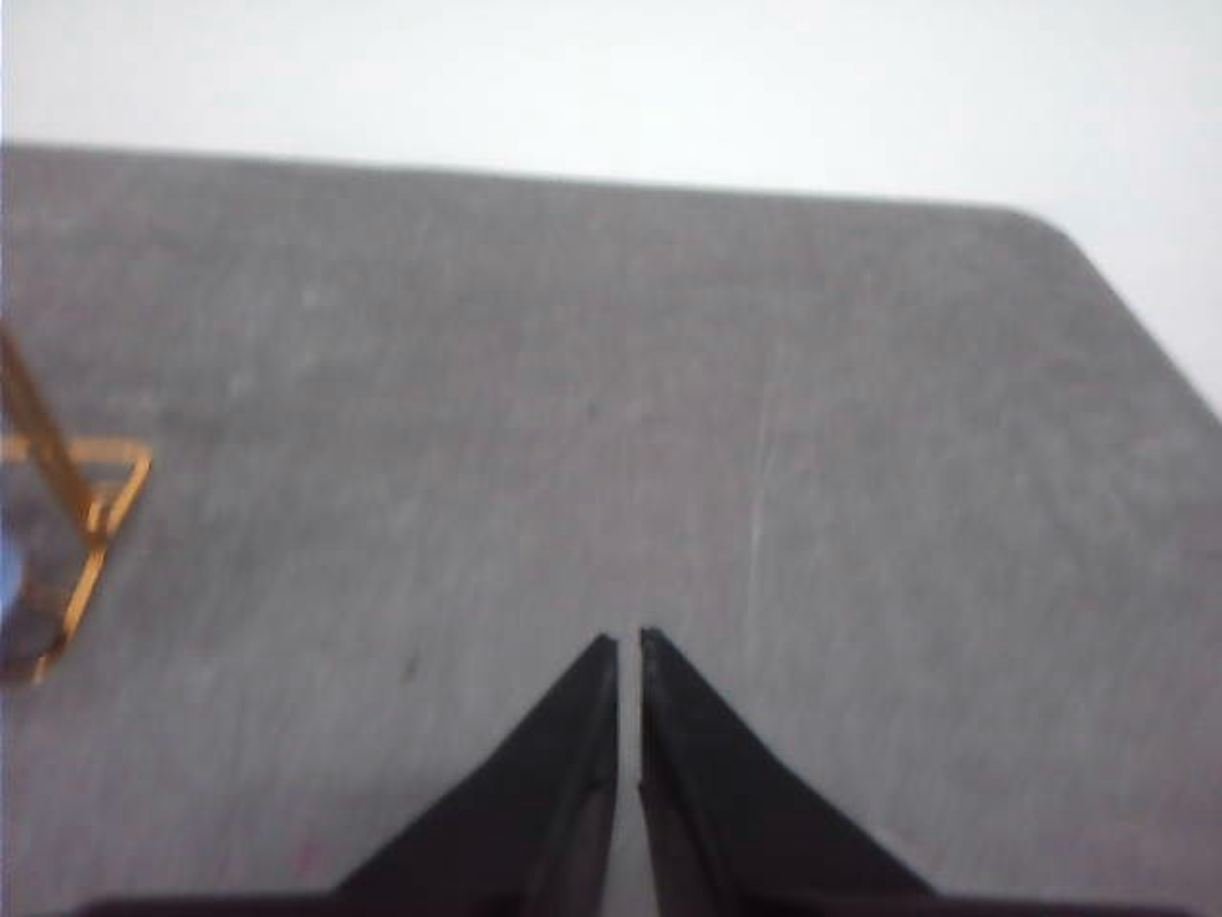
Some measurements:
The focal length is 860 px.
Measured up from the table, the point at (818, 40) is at 11.6 cm.
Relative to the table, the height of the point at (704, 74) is 8.7 cm.
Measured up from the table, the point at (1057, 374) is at 0.0 cm.
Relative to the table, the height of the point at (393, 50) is 8.4 cm.
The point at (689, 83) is 8.0 cm above the table.
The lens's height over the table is 29.6 cm.
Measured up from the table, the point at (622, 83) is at 7.5 cm.
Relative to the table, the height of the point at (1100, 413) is 0.0 cm.
